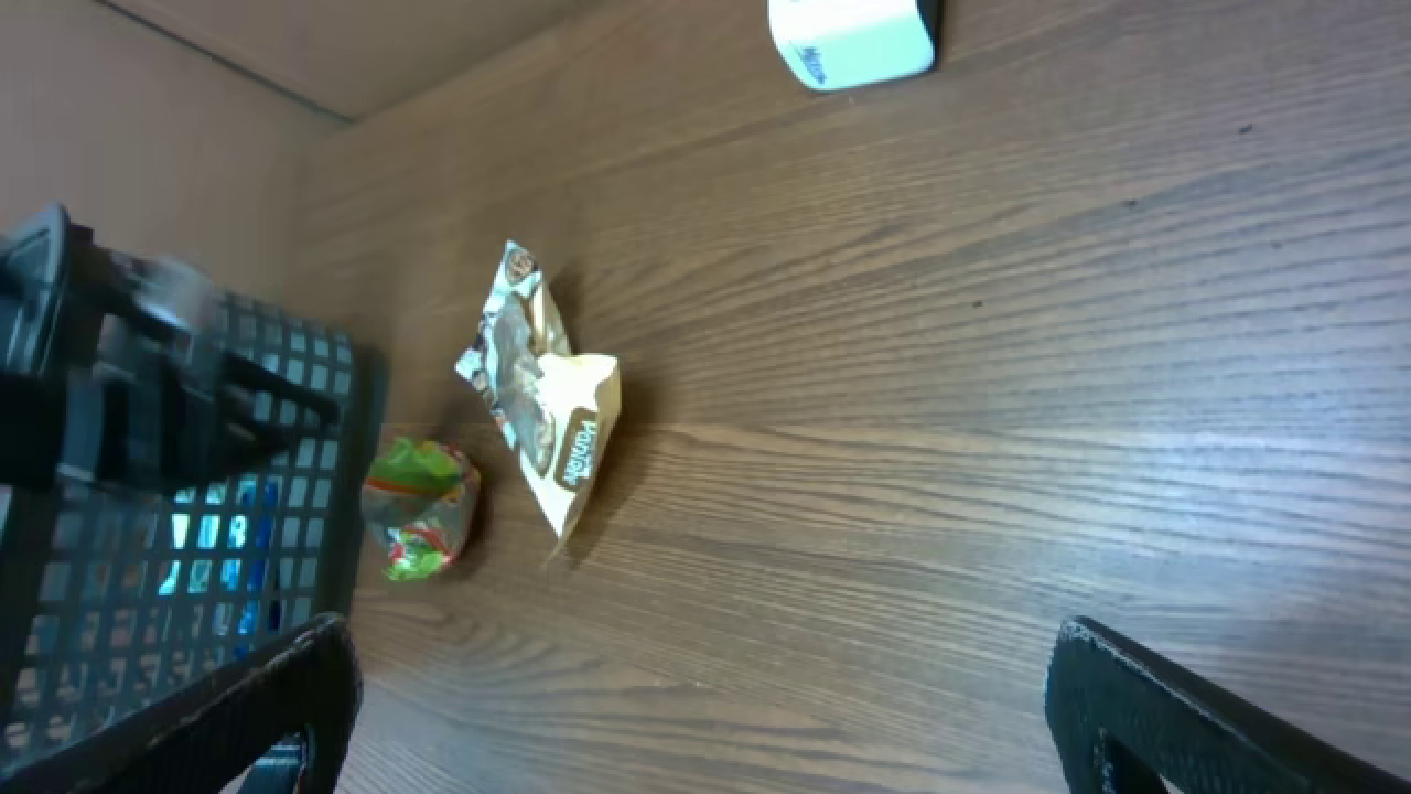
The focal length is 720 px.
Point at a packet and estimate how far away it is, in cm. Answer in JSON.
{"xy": [424, 477], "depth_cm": 57.9}
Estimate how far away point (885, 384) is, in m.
0.40
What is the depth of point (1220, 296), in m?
0.31
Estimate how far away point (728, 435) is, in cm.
46.2
